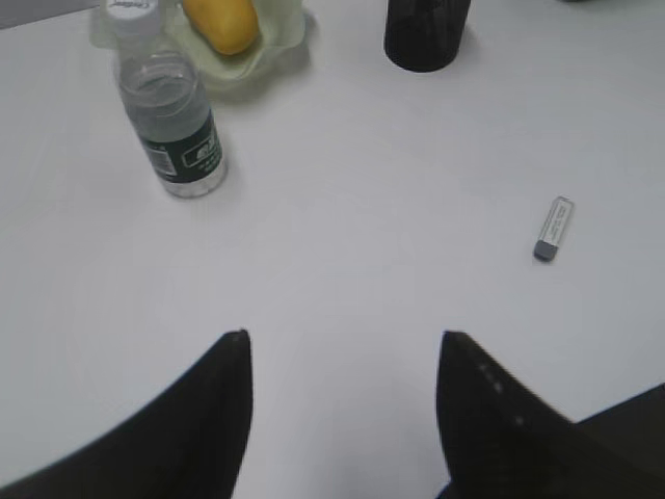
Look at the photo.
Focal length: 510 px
Which horizontal direction in the image must a gripper holding the mango go to deliver it to the eraser, right or left?
Right
A curtain drawn across the picture starting from the right side would cover which first, the mango or the eraser?
The eraser
Trimming the image upward from its lower edge, which of the mango or the eraser is the first to be trimmed off?
The eraser
